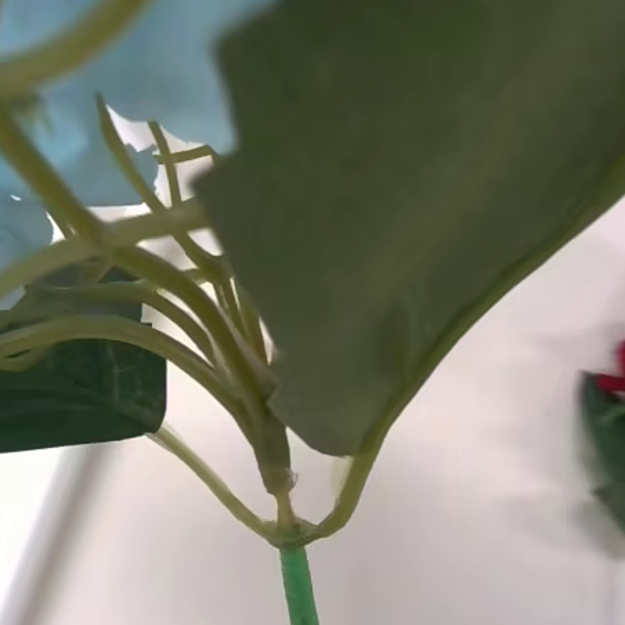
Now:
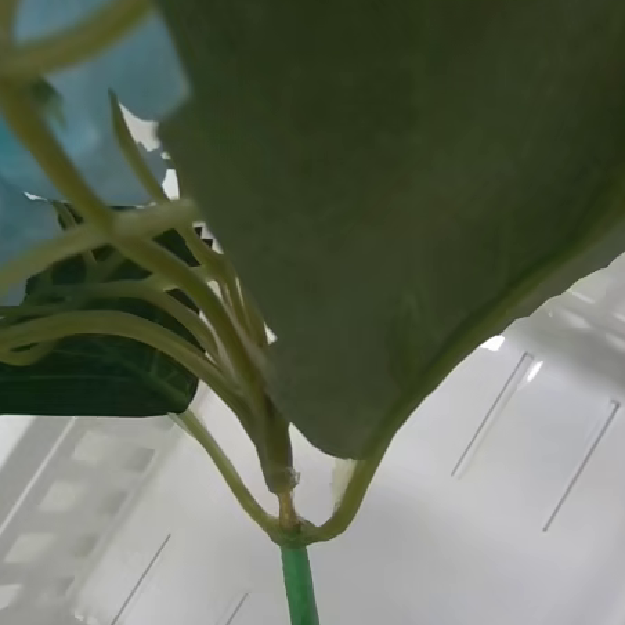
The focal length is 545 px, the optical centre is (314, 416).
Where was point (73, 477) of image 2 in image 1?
out of view
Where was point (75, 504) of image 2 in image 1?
out of view
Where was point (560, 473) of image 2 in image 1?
out of view
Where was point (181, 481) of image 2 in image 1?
out of view
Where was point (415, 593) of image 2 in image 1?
out of view
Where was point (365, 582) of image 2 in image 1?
out of view
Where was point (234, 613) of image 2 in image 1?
out of view
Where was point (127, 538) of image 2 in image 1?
out of view
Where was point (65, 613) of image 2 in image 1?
out of view
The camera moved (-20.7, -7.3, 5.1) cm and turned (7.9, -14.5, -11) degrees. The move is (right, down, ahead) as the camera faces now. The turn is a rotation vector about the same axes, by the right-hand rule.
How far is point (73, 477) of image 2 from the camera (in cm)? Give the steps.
Match in image 1: out of view, so can't triangulate
Estimated depth ~ 23.2 cm
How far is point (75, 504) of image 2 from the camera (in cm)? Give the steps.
Match in image 1: out of view, so can't triangulate
Estimated depth ~ 24.3 cm
